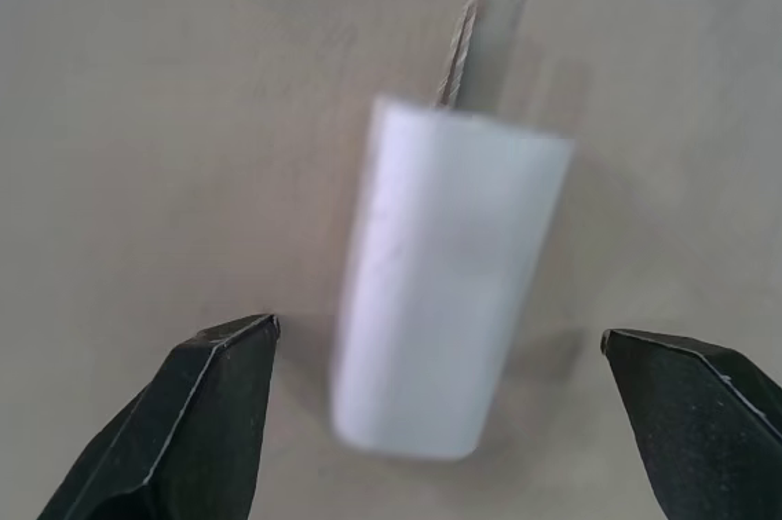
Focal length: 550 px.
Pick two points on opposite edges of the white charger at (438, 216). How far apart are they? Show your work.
Actual span ≈ 3.3 cm
Edges: (358, 202), (544, 236)
Apparent span = sqrt((544 - 358)^2 + (236 - 202)^2) = 189 px
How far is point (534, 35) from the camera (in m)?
0.091
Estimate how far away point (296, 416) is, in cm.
11.0
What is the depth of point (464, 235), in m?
0.084
